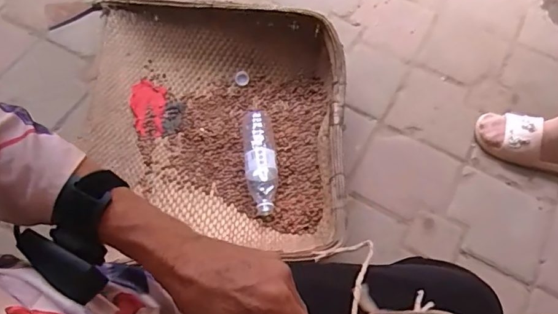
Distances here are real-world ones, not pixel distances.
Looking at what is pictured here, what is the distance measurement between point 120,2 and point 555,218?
3.608ft

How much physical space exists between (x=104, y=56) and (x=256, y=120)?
41.3cm

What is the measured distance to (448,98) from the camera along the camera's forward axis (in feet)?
3.871

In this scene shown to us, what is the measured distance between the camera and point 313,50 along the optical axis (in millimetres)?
1090

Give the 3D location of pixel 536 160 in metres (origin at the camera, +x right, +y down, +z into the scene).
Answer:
(0.569, 0.007, 1.080)

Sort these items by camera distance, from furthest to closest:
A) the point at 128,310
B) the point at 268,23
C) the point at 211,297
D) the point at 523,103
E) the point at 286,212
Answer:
1. the point at 523,103
2. the point at 268,23
3. the point at 286,212
4. the point at 128,310
5. the point at 211,297

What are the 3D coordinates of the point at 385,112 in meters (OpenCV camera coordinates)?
(0.250, -0.104, 1.134)

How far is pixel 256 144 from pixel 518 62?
0.736 metres

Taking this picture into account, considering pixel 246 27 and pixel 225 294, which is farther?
pixel 246 27

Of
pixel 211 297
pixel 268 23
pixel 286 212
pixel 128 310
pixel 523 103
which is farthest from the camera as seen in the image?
pixel 523 103

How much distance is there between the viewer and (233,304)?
13.06 inches

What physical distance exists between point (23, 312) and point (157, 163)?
2.526 ft

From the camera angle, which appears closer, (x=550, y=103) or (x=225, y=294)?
(x=225, y=294)

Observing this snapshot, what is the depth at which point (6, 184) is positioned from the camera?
33.9 cm

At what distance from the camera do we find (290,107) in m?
1.091

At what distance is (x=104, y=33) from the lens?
115.8cm

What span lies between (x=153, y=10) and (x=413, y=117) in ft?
2.171

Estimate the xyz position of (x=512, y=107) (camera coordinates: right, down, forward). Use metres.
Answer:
(0.570, -0.121, 1.192)

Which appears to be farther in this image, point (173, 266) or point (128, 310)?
point (128, 310)

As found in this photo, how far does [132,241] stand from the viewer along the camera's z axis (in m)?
0.333

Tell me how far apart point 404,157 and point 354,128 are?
12.9 cm

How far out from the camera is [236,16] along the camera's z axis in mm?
1065

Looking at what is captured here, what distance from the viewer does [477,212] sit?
1036 millimetres
